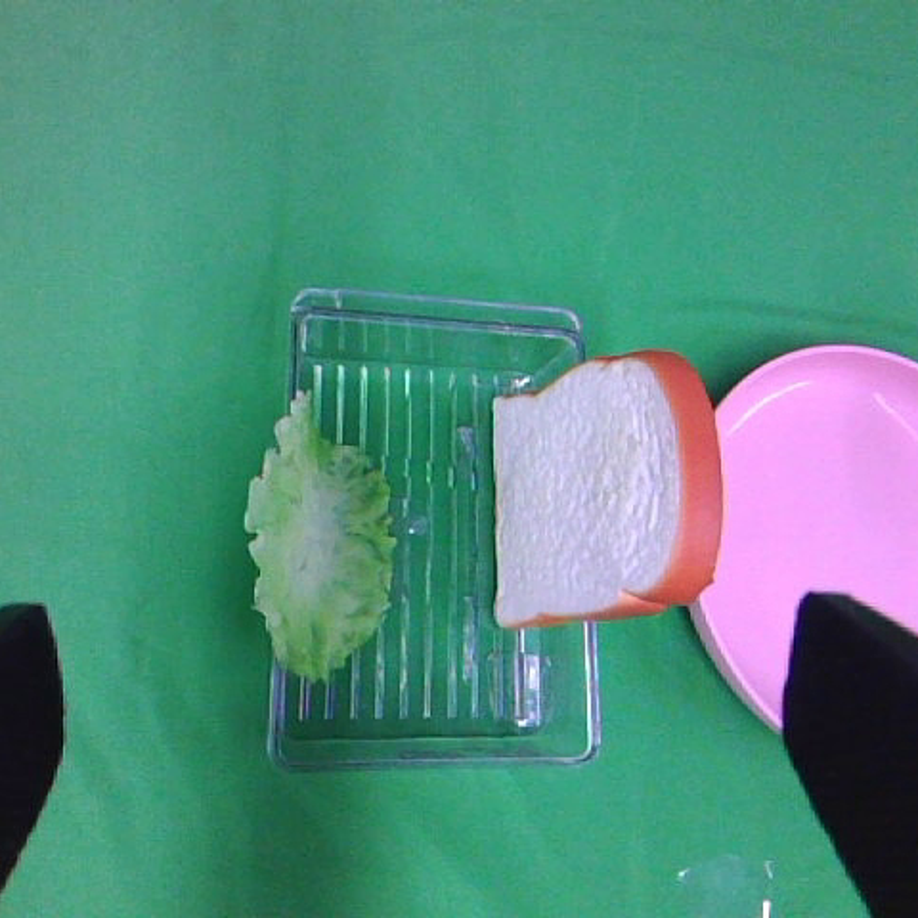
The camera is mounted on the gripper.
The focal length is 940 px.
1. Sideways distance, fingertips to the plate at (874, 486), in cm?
Right by 24.3 cm.
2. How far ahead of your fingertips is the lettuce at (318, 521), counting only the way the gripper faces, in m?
Approximately 0.265 m.
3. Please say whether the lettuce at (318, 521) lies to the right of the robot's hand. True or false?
False.
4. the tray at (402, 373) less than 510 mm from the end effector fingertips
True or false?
True.
